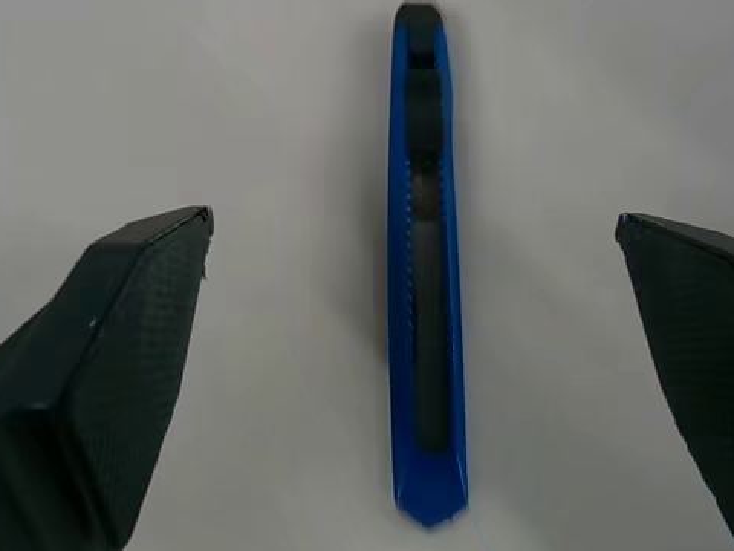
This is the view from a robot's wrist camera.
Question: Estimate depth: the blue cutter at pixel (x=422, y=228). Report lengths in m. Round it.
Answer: 0.14 m

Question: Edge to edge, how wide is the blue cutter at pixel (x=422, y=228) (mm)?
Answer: 16 mm

